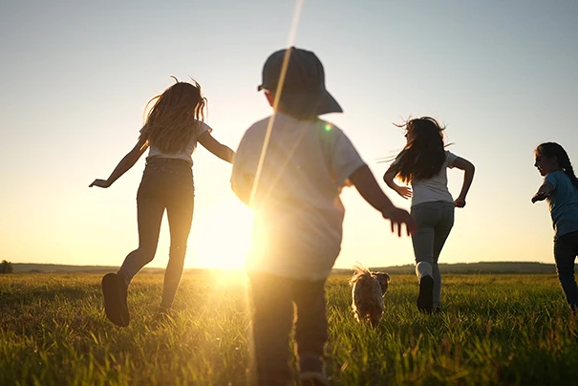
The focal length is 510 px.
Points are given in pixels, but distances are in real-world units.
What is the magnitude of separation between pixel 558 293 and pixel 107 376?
10.3 meters

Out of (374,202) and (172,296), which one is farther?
(172,296)

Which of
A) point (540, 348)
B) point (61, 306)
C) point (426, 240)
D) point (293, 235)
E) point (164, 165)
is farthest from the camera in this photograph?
point (61, 306)

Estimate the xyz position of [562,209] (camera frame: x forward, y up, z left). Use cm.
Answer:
(671, -22, -360)

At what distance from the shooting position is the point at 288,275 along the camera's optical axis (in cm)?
270

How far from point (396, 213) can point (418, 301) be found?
4.39m

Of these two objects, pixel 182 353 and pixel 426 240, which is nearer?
pixel 182 353

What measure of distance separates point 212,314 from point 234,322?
117cm

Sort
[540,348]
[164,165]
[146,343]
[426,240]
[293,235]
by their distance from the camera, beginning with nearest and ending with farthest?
[293,235], [540,348], [146,343], [164,165], [426,240]

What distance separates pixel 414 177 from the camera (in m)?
6.97

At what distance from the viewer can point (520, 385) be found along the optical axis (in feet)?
9.90

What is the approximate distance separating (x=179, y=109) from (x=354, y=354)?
138 inches

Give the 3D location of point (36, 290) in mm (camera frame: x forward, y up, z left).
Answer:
(11497, -2225, 5739)

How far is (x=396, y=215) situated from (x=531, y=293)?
9904 mm

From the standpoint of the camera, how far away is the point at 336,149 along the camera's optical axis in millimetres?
2843

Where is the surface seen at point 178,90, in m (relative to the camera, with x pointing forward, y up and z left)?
(6.07, 1.24, 1.34)

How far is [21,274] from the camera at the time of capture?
1994cm

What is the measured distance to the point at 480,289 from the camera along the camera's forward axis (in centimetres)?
1259

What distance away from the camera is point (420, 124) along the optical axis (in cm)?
705

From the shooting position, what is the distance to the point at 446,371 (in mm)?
3180

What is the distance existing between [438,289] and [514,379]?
3912mm

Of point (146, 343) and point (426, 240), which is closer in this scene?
point (146, 343)

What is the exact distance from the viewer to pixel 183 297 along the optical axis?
10285mm
